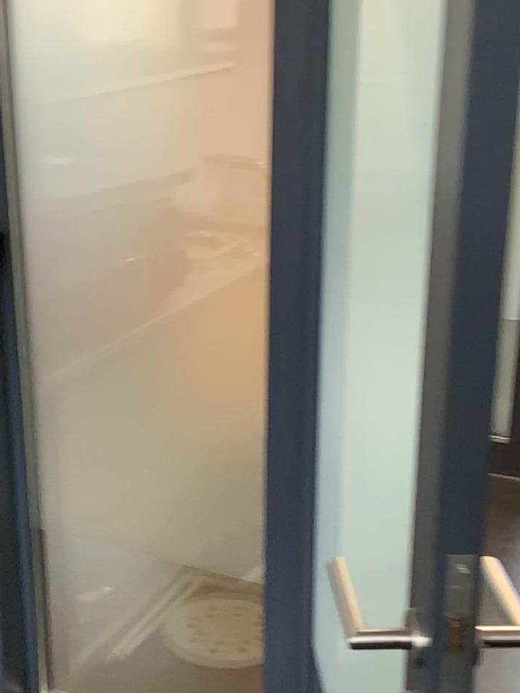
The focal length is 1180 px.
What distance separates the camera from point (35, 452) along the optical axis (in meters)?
2.30

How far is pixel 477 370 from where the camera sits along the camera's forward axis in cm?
94

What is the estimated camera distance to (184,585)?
10.1 feet

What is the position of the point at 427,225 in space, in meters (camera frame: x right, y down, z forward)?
(0.13, -0.09, 0.92)

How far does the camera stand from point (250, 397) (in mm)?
2041

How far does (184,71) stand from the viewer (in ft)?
6.26

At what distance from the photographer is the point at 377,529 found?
1.09 meters

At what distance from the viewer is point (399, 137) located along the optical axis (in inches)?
72.0

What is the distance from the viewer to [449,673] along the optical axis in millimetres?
1022

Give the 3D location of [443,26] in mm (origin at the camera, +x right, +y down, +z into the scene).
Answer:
(133, -231, 878)

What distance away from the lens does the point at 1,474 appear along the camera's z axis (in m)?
2.23

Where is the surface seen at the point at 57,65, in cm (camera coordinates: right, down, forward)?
(-35, -48, 200)
